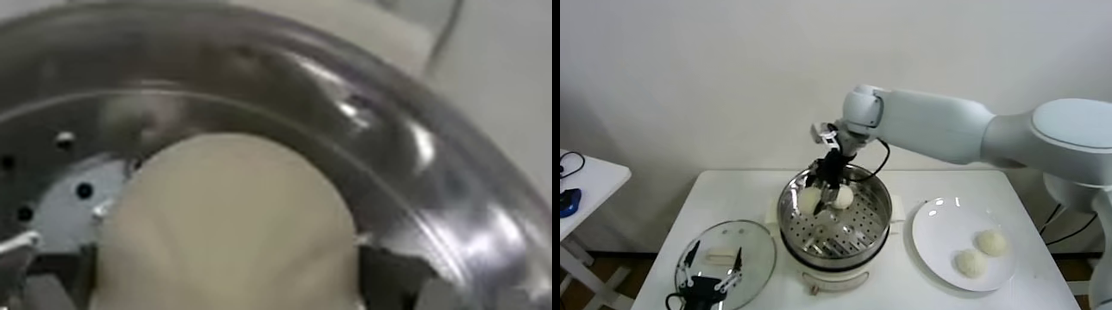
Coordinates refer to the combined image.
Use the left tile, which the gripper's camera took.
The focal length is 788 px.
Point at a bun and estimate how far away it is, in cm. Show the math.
Location: (229, 229)
Edge pixels: (99, 235), (356, 235)
Apparent size = 356 - 99 = 257 px
Real size: about 7.6 cm
Distance = focal length * real size / apparent size = 788 * 7.6 / 257 = 23.3 cm
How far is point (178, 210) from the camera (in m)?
0.232
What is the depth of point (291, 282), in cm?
22.5
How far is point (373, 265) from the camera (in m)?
0.219
